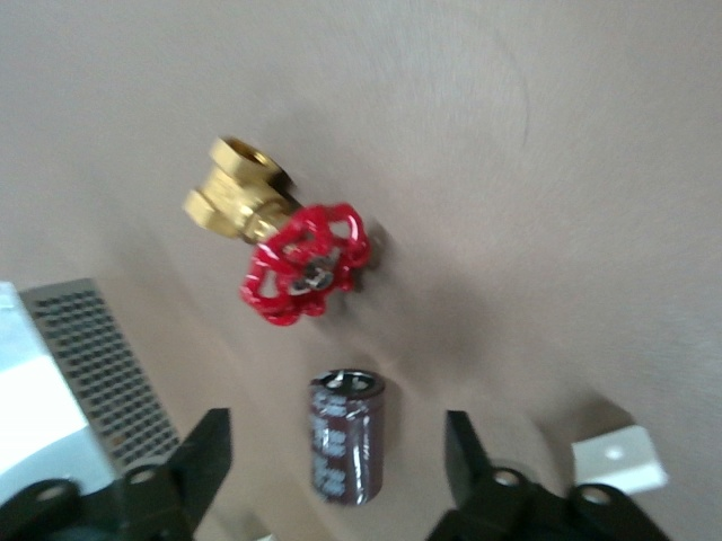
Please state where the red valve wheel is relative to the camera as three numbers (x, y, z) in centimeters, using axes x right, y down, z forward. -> (-1.7, -0.5, 14.5)
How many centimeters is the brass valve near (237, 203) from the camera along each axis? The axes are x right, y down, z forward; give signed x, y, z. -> (-4.8, -2.7, 16.5)
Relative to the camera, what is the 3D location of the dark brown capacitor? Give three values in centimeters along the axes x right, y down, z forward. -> (-0.7, 4.5, 16.3)
